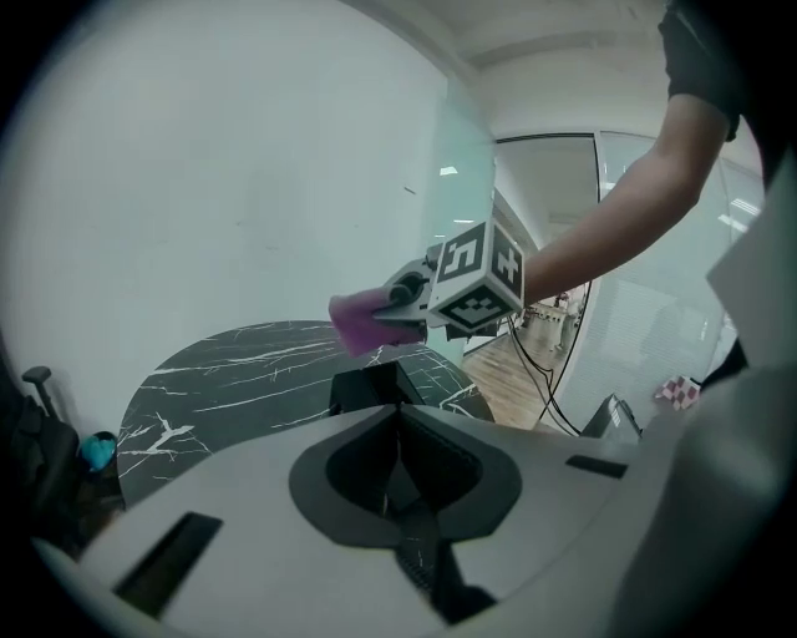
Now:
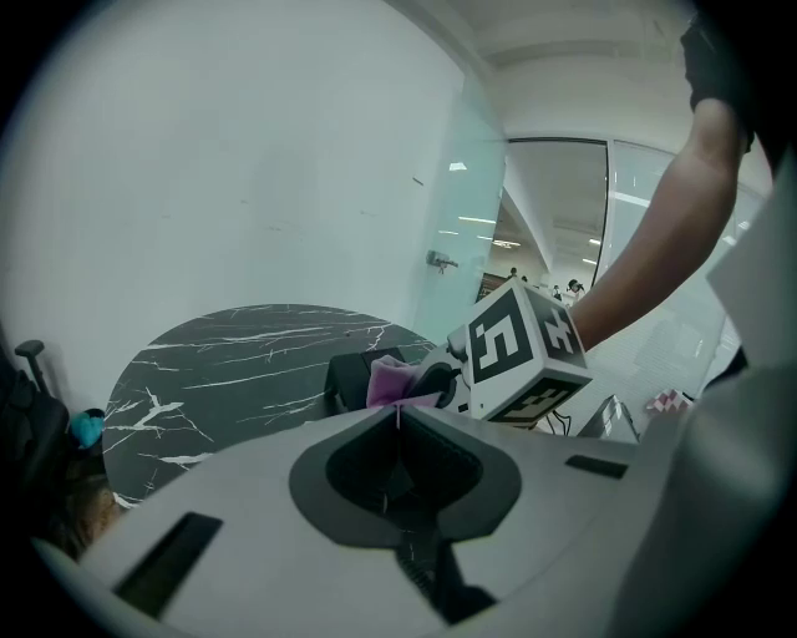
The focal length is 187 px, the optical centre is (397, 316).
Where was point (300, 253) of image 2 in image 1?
[298, 270]
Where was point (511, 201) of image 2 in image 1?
[504, 201]
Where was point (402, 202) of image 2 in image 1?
[396, 212]
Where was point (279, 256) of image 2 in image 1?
[278, 274]
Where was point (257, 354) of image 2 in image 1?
[262, 374]
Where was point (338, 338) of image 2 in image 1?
[340, 352]
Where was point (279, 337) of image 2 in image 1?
[283, 355]
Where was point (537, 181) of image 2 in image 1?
[528, 178]
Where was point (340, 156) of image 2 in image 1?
[331, 172]
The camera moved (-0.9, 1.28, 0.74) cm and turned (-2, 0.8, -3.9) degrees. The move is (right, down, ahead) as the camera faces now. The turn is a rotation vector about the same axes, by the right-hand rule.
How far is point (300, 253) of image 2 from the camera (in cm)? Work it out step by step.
Match in image 1: (298, 270)
Lens distortion: too large to triangulate
Estimated depth: about 65.3 cm
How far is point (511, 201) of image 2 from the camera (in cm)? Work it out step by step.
Match in image 1: (504, 201)
Lens distortion: too large to triangulate
Estimated depth: about 211.8 cm
